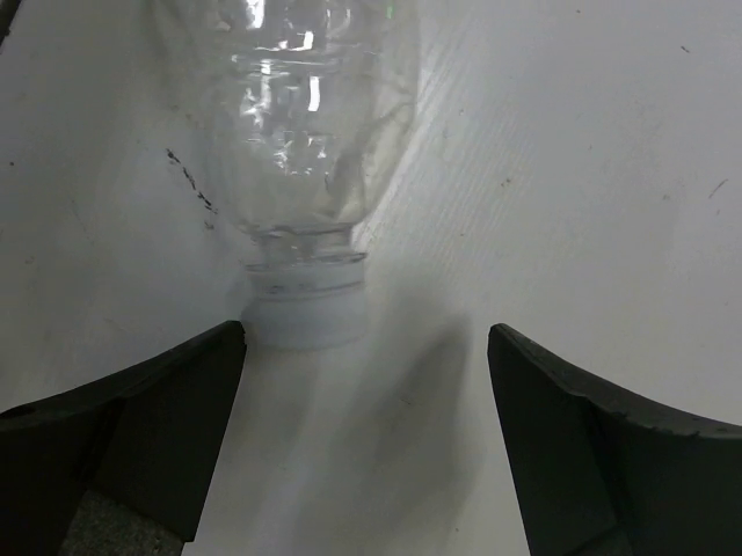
Before the grasp: does the white cap fit within a 95 mm grip aperture?
a: Yes
b: No
a
